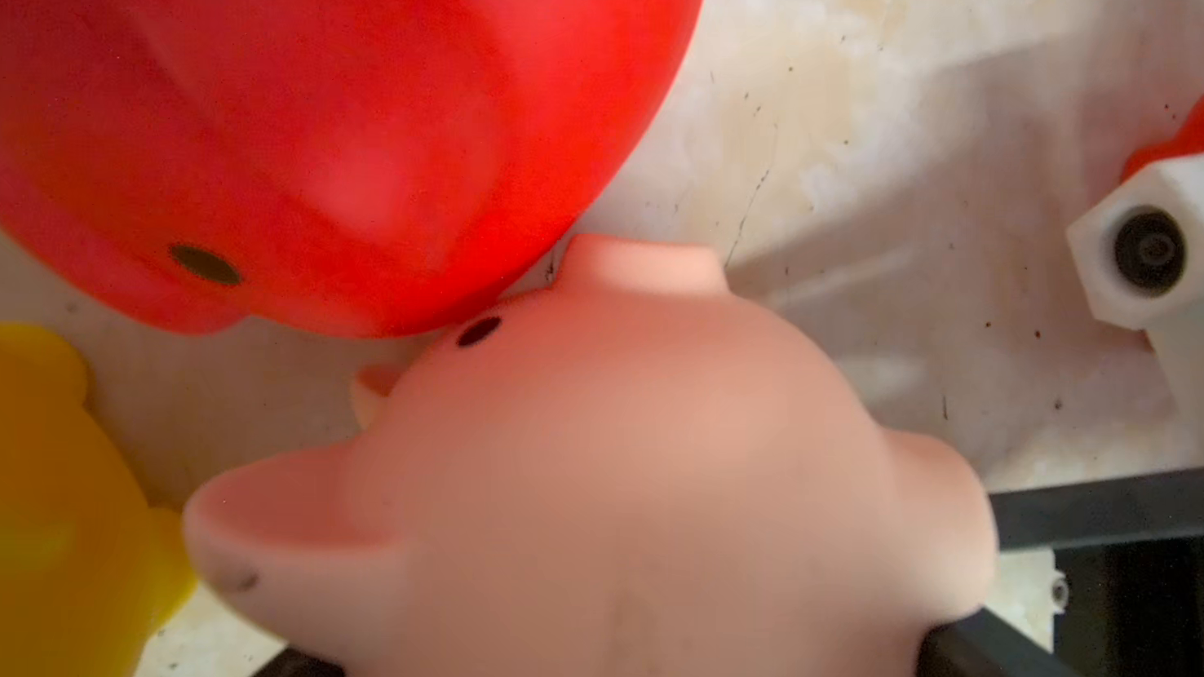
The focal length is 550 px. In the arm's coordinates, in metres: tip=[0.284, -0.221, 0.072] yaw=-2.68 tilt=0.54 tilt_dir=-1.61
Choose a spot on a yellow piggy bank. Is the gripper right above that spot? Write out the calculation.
Yellow piggy bank: pixel (9, 564)
Spot straight below the gripper: (560, 521)
Gap right in the image ≈ -0.083 m
Gap up in the image ≈ 0.022 m (as if seen from straight overhead; perspective puts the point's pixel below the landing spot)
Image right, in the arm's axes = (cos(yaw), sin(yaw)) = (cos(-2.68), sin(-2.68)) = (-0.895, -0.445)
Image up, in the arm's axes = (-sin(yaw), cos(yaw)) = (0.445, -0.895)
Move = gap right × image right + gap up × image up = -0.083 × (-0.895, -0.445) + 0.022 × (0.445, -0.895) = (0.084, 0.017) m
Goal = tip + move = (0.284, -0.221) + (0.084, 0.017) = (0.368, -0.204) m
Distance to move = √(0.084² + 0.017²) = 0.086 m
Lined up (within 0.02 m)? 0.086 ≥ 0.02, so no
